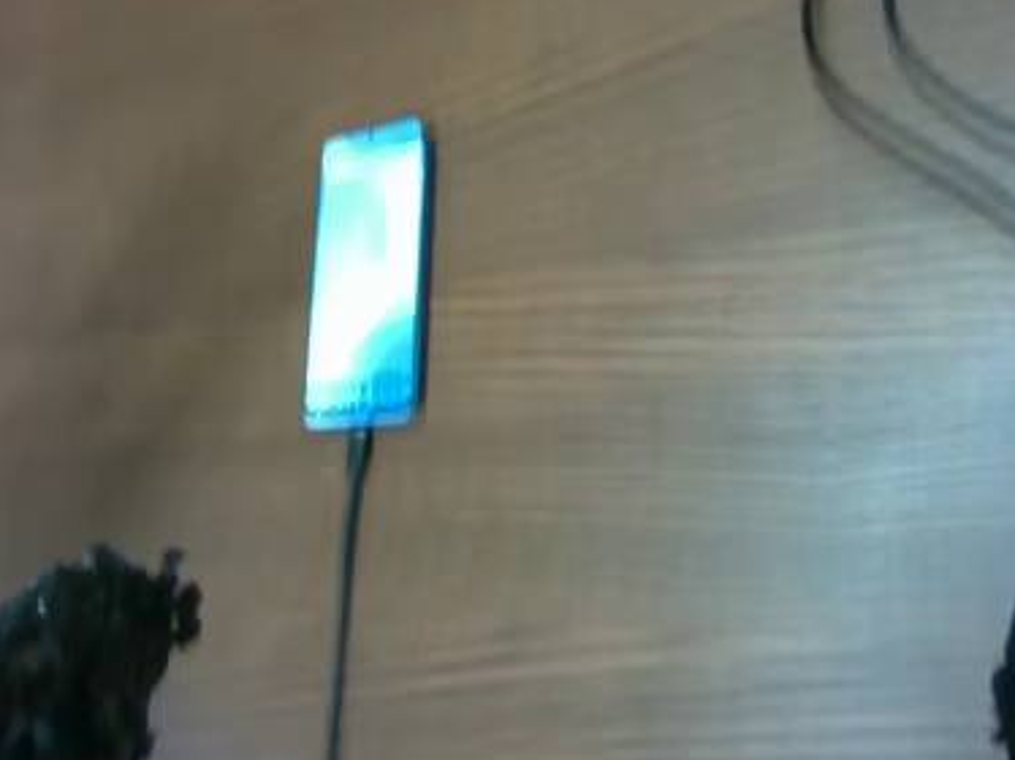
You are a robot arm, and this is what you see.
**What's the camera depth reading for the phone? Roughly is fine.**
50 cm

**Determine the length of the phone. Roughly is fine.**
17 cm

